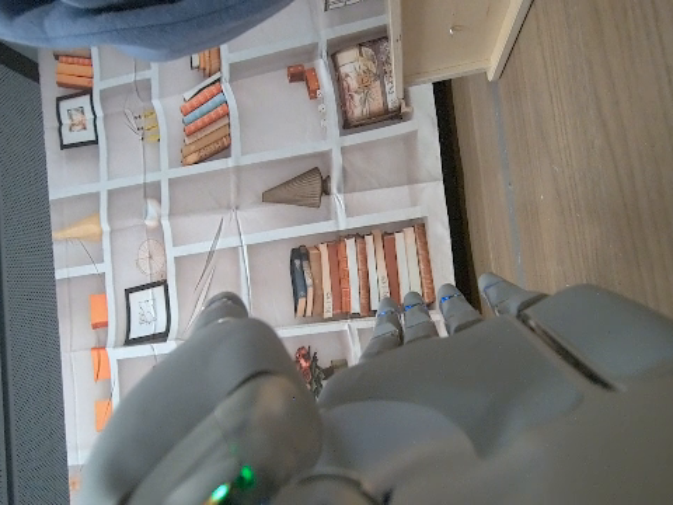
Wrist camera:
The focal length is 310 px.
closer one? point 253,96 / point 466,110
point 466,110
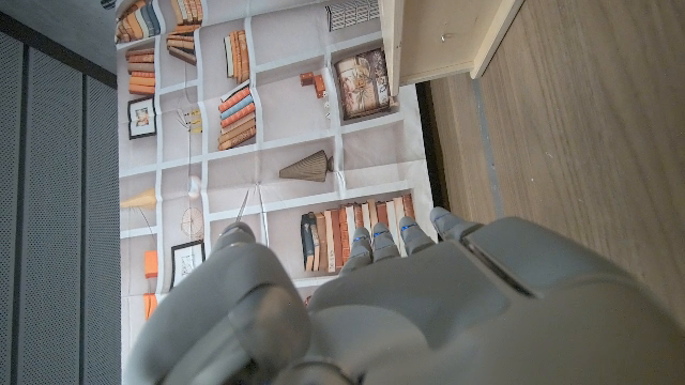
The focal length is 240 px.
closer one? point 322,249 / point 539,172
point 539,172
